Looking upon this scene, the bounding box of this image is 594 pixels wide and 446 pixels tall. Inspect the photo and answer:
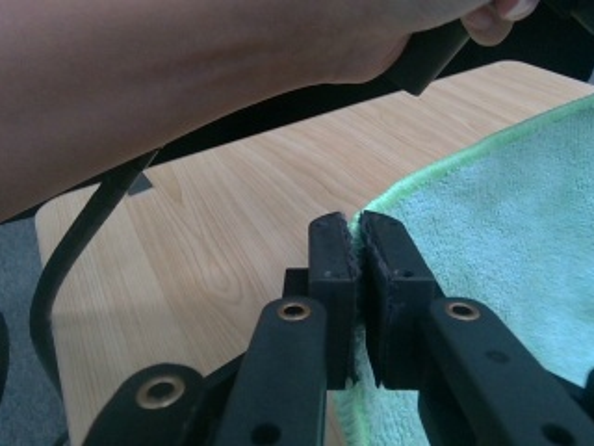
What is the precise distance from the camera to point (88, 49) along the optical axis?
0.371 ft

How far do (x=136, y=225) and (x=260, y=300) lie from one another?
123 millimetres

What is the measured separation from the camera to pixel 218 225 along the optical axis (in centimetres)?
30.3

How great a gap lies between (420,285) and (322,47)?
0.316ft

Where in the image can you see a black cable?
(65, 261)

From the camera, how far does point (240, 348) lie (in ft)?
0.730

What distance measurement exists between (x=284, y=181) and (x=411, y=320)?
27.7cm

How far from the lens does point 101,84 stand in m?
0.120

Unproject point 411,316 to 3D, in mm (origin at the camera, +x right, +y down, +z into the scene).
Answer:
(21, 18, 74)

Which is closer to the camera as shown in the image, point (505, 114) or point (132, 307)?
point (132, 307)

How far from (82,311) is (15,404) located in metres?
0.906

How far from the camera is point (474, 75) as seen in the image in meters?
0.508

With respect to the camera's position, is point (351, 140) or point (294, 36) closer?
point (294, 36)

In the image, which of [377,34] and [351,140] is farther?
[351,140]

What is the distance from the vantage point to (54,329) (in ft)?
0.785

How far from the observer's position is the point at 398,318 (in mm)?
75

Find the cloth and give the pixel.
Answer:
(578,231)

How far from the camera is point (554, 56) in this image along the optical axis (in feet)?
4.604

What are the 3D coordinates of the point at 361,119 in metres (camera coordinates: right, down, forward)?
(0.068, -0.109, 0.424)
